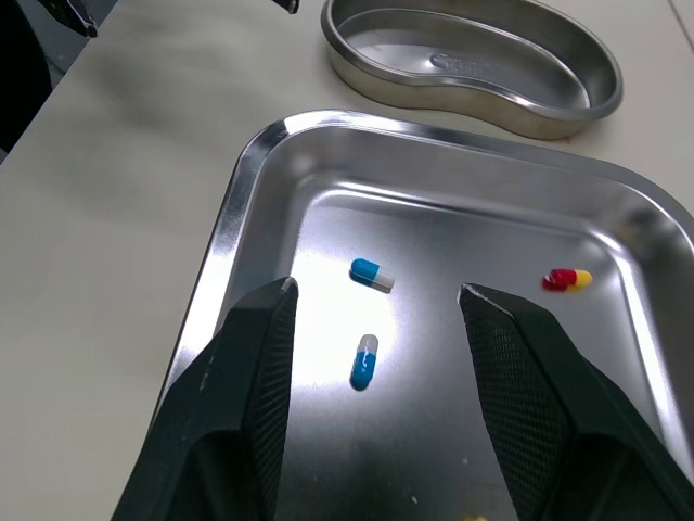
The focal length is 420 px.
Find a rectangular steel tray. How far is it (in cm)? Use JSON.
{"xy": [451, 208], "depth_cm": 20.7}
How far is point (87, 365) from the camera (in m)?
0.147
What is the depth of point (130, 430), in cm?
13.9
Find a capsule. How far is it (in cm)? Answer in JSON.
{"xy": [364, 360], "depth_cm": 16.1}
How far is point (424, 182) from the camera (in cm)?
20.4
